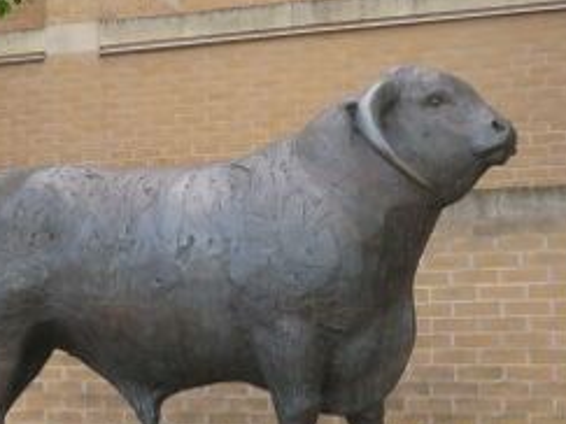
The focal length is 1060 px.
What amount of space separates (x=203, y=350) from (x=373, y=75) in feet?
14.4

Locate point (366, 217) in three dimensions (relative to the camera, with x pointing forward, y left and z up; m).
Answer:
(3.67, -0.29, -0.02)

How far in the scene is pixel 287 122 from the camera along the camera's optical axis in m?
8.10

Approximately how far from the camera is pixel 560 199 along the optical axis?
18.9 feet

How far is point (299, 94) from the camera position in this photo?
26.6 feet

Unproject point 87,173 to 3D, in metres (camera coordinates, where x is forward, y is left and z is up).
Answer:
(4.22, 0.78, 0.15)

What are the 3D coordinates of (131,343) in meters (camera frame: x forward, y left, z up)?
(3.99, 0.57, -0.50)

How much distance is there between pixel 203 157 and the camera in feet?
26.7

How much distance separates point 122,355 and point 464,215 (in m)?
2.51

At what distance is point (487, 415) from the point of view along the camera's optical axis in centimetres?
575

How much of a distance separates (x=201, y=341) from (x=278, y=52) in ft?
15.2

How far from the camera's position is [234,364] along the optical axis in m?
3.93

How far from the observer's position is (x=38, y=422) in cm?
653

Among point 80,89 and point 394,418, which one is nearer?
point 394,418

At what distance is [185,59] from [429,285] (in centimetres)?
335

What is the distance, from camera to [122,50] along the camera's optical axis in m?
8.50

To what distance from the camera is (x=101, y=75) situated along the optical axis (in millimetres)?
8529

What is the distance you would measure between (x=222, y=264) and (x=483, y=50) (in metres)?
4.46

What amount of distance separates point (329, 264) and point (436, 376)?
243 centimetres
